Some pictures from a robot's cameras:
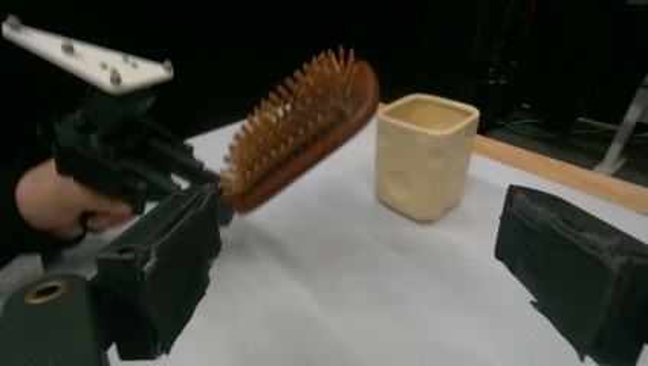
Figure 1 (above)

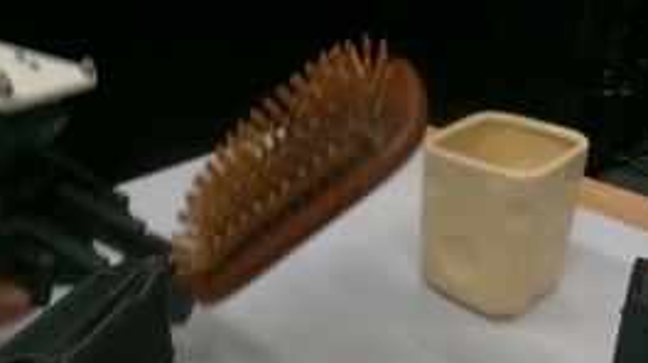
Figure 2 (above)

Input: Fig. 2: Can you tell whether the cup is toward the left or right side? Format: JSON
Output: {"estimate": "right"}
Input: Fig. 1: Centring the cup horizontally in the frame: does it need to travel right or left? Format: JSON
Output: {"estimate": "left"}
